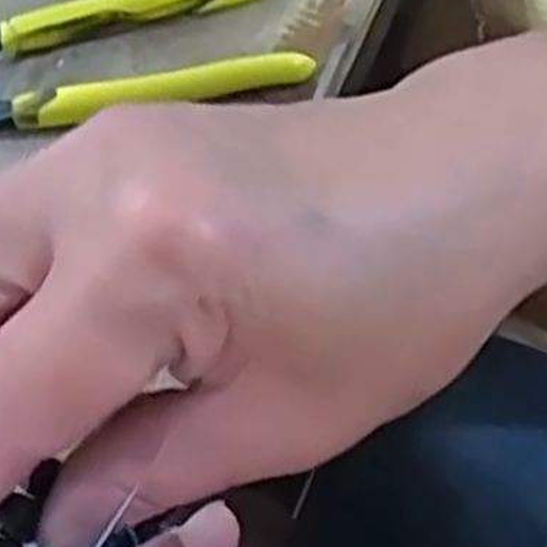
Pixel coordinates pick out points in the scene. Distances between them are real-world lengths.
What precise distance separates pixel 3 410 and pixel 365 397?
0.058 metres

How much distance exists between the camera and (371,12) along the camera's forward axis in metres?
0.398

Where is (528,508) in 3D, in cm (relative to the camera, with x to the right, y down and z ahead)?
(11.1, 10.2, 45.4)

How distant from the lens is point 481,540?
0.453m

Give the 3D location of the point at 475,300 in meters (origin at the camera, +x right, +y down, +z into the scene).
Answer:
(0.034, 0.005, 0.176)

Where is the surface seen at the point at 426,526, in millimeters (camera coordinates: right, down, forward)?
(67, 110, 456)

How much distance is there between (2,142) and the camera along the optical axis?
369mm

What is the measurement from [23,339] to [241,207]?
0.038 metres

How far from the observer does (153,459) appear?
18.0 cm

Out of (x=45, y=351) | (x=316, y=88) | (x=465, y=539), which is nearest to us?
(x=45, y=351)

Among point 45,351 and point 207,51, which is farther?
point 207,51

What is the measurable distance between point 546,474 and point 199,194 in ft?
1.128

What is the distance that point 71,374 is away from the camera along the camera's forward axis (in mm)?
154

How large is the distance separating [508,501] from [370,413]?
0.304m

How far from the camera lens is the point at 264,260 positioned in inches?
6.07

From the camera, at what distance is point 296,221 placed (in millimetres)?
158

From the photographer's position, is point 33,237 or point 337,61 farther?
point 337,61

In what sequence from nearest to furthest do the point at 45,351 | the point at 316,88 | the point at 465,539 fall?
the point at 45,351, the point at 316,88, the point at 465,539

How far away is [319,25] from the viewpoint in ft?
1.280

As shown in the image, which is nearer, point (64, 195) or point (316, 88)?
point (64, 195)

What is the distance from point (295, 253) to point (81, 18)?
0.830ft

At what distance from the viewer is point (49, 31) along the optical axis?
0.381m

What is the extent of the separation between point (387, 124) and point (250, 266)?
2.09 inches
